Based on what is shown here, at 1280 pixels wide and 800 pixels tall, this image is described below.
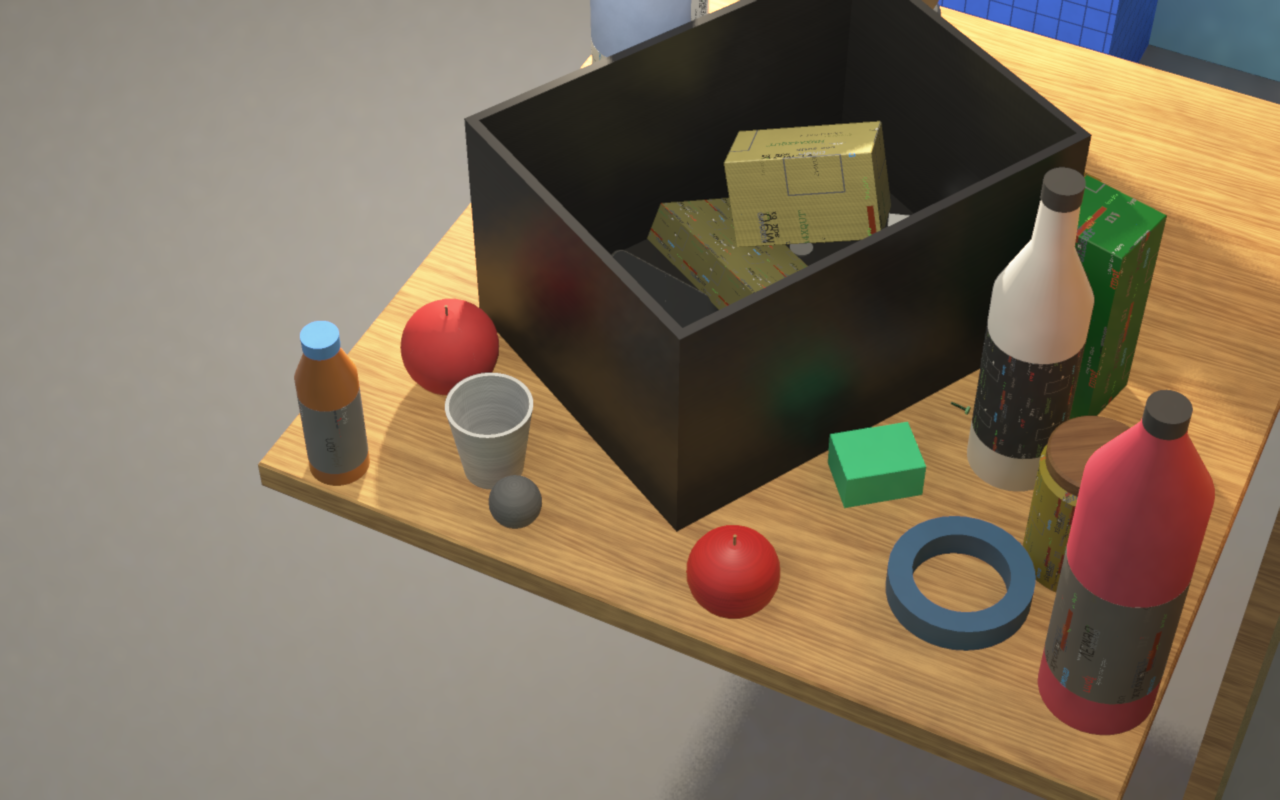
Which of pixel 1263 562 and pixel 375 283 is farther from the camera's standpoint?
pixel 375 283

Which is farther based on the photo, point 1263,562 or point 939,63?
point 939,63

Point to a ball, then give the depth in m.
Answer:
[515, 502], 1.713 m

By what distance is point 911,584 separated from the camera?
1.674 m

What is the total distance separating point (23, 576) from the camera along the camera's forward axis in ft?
8.471

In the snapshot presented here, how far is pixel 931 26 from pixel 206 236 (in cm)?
141.8

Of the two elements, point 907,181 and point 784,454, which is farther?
point 907,181

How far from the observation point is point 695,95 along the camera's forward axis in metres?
1.882

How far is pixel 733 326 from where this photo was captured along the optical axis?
1608mm

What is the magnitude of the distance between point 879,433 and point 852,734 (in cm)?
75.0

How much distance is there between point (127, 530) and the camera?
8.626 feet

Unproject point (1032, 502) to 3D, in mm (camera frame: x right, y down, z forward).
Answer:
(301, 78, 1671)

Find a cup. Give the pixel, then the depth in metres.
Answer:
(490, 426), 1.787 metres

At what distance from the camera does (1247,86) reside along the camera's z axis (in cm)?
319.2

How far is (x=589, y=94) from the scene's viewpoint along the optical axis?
1.803 meters

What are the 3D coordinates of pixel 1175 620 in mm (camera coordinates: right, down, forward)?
(376, 155, 1530)

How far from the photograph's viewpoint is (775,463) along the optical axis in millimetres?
1763

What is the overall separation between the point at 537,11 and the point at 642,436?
1.724 m

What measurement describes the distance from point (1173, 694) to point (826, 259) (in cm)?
104.5
